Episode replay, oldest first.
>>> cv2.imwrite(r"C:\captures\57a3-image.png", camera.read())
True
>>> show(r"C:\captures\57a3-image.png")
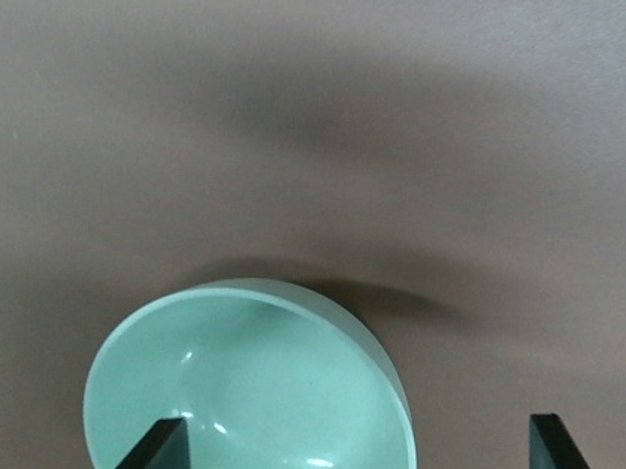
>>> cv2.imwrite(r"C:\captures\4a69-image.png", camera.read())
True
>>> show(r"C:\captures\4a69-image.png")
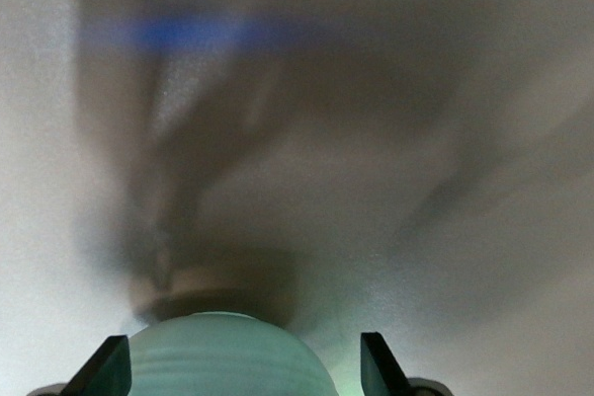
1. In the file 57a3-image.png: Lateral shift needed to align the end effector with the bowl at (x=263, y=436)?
About 2.1 inches to the left.
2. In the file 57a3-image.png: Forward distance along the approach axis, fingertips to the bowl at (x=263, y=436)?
4.2 inches ahead.
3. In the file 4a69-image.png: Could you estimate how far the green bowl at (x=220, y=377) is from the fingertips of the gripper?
approx 0.8 inches
